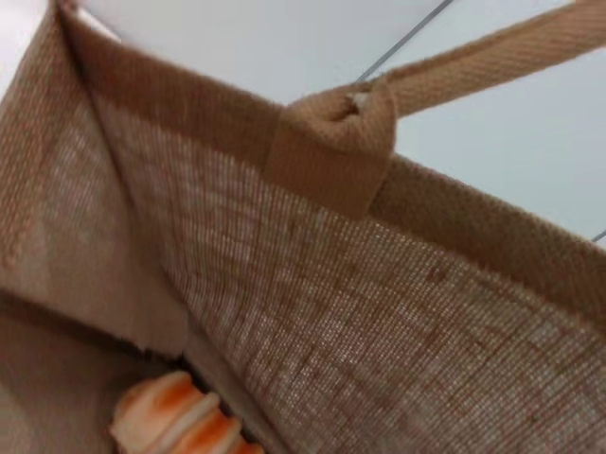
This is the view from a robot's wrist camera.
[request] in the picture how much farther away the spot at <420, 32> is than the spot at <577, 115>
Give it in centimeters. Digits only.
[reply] 15.1
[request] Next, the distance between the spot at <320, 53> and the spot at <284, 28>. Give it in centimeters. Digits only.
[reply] 5.3
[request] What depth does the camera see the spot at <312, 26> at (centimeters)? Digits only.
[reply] 69.1
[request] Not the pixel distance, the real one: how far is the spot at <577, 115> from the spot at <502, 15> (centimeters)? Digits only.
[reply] 17.2
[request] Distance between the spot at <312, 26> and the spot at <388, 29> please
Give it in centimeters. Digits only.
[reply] 9.3
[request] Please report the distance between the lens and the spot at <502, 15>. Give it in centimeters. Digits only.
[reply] 65.8
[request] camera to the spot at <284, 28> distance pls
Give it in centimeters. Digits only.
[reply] 68.9
